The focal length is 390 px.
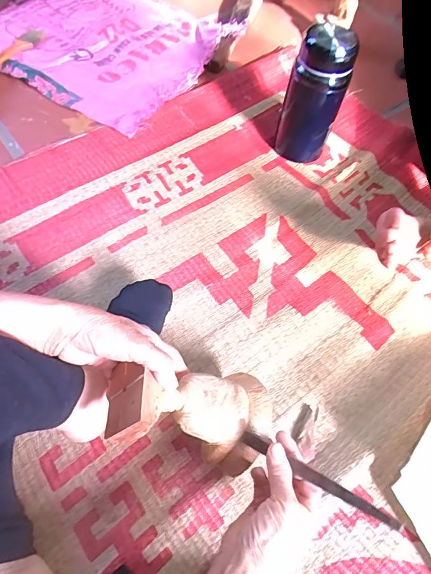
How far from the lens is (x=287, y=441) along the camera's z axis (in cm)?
42.5

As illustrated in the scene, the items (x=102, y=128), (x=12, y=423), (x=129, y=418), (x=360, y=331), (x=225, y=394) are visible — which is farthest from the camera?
(x=102, y=128)

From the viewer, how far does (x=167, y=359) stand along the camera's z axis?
0.36 meters

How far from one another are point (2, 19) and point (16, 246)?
632mm

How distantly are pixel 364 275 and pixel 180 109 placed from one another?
480 mm

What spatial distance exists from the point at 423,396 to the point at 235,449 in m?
0.27

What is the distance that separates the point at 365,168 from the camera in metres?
0.72

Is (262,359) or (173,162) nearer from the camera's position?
(262,359)

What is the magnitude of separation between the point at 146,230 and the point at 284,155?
309 mm

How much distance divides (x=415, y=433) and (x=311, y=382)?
0.14 meters

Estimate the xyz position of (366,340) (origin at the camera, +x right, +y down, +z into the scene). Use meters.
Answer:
(0.219, 0.078, 0.561)

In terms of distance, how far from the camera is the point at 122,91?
0.78 metres

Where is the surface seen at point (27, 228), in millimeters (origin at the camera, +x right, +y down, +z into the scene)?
(-301, -94, 621)

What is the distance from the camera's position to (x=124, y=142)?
0.73 metres

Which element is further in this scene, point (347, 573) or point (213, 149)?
point (213, 149)

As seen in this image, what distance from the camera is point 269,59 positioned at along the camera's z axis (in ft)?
2.79

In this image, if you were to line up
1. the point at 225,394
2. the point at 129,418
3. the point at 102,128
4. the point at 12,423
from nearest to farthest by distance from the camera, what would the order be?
1. the point at 12,423
2. the point at 129,418
3. the point at 225,394
4. the point at 102,128

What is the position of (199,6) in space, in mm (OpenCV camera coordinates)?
(-43, -754, 1038)

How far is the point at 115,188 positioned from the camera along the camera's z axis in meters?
0.68

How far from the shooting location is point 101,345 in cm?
34.0

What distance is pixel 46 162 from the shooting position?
0.69 metres

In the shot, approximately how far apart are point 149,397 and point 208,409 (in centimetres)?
7.9

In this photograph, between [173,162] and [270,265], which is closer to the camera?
[270,265]
